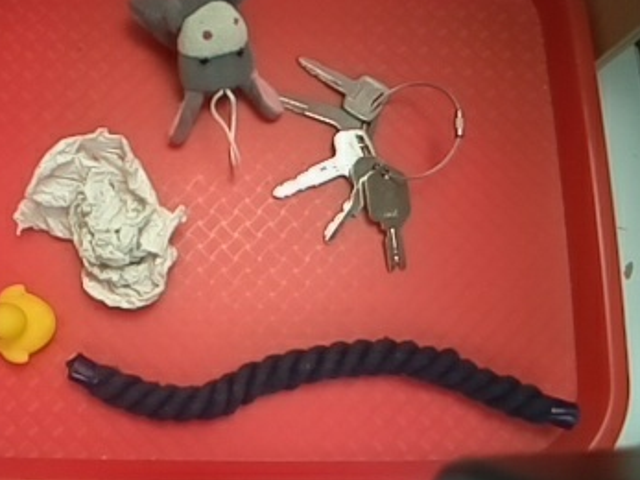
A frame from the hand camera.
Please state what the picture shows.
The picture shows an assortment of small objects, including keys, a plush toy, crumpled paper, a yellow toy and a dark rope, on a red tray.
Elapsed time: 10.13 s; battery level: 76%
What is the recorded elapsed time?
The recorded elapsed time is 10.13 s.
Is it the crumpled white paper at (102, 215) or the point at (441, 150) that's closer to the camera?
The crumpled white paper at (102, 215)
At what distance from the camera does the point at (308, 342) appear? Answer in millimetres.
About 308 millimeters
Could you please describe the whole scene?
A red tray with a textured surface holds several unrelated items. A grey plush animal, a crumpled piece of pale paper, and a bunch of keys on a wire ring lie in its upper and middle areas. A small yellow toy sits at the left edge, and a dark twisted rope lies across the lower part.
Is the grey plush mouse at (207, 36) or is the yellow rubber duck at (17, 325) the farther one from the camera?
The grey plush mouse
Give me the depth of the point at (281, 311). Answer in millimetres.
About 308 millimeters
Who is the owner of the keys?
The photo does not show who owns the keys.
